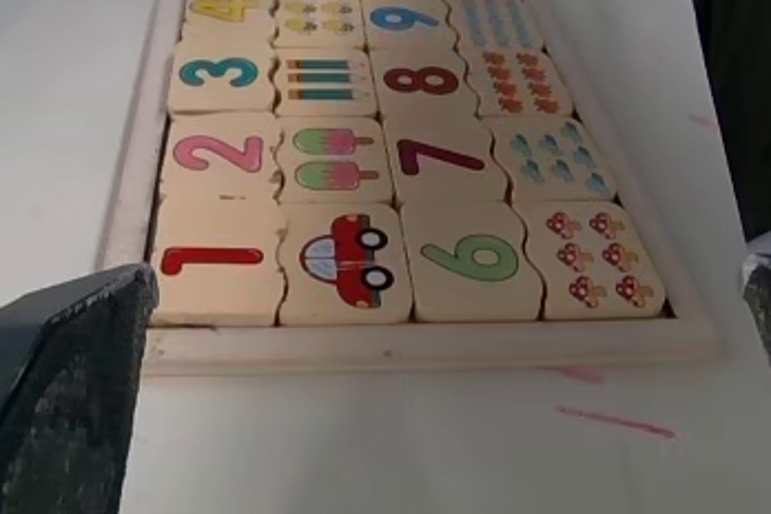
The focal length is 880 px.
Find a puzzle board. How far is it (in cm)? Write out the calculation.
Location: (377, 178)
Opposite edges: (123, 162), (623, 153)
Size in the image = √((623 - 123)² + (162 - 153)²) = 500 px
Actual size ≈ 13.0 cm
Distance from the camera = focal length · actual size / size in the image = 880 · 13.0 / 500 = 22.9 cm
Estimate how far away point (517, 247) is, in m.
0.198
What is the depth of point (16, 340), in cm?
7.3
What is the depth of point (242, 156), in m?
0.216
